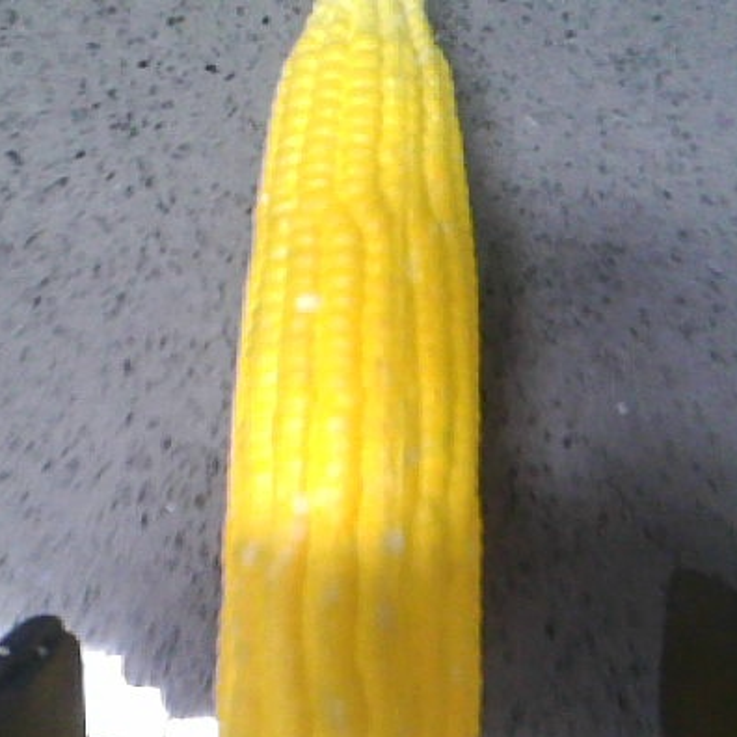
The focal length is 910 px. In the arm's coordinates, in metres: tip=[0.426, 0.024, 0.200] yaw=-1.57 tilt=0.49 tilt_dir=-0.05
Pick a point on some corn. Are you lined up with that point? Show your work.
Corn: pixel (350, 615)
Going straight down, the gripper lands at: (378, 644)
Error right in the picture ≈ -0.005 m
Error up in the picture ≈ 0.005 m
Picture right, in the arm's axes = (cos(yaw), sin(yaw)) = (cos(-1.57), sin(-1.57)) = (0.001, -1.000)
Picture up, in the arm's axes = (-sin(yaw), cos(yaw)) = (1.000, 0.001)
Move = error right × picture right + error up × picture up = -0.005 × (0.001, -1.000) + 0.005 × (1.000, 0.001) = (0.005, 0.005) m
Target = tip + move = (0.426, 0.024) + (0.005, 0.005) = (0.431, 0.029) m
Length of the move = √(0.005² + 0.005²) = 0.007 m
Lined up (within 0.02 m)? 0.007 < 0.02, so yes
